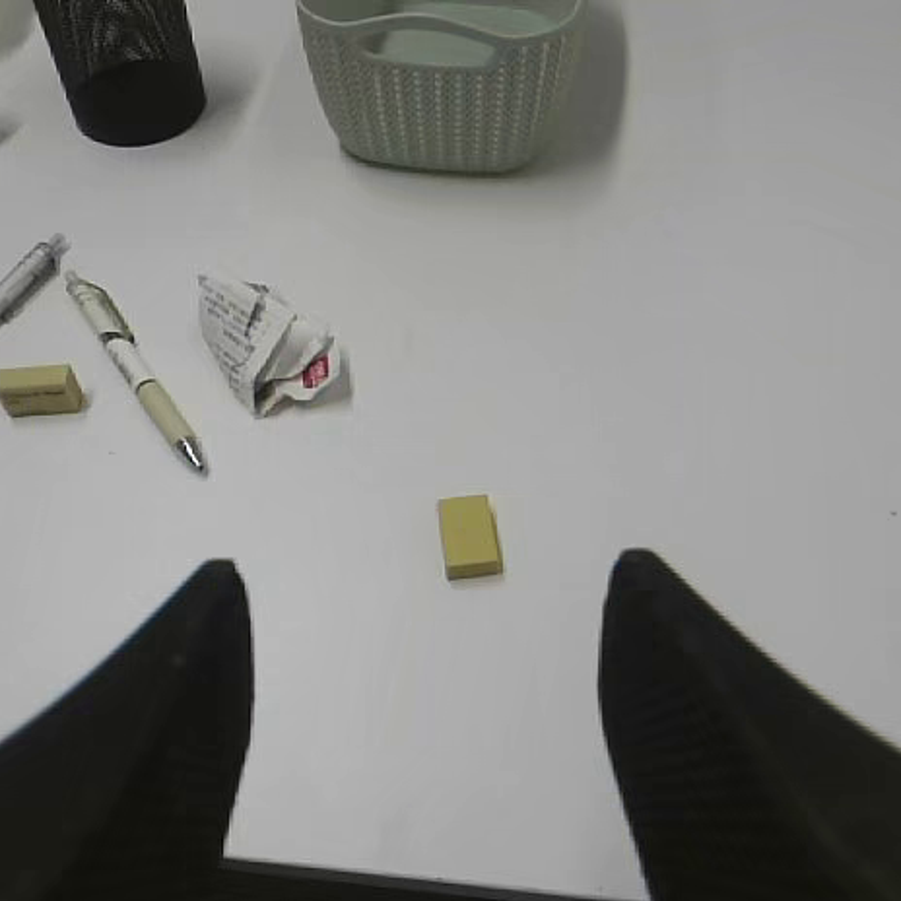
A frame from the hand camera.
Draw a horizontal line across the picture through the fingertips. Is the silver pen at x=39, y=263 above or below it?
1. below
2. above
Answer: 2.
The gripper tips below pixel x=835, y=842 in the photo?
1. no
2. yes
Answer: 1.
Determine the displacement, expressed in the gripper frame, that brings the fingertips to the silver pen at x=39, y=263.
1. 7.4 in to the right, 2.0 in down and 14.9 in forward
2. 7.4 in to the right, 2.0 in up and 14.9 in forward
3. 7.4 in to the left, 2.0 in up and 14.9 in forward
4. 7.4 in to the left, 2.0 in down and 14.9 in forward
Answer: 4.
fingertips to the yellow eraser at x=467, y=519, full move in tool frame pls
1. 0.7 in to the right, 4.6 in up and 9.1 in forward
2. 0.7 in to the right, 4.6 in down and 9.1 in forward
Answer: 2.
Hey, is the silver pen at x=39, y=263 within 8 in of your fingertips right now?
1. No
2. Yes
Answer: 1.
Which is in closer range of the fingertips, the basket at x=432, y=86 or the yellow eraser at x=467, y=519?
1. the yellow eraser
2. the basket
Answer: 1.
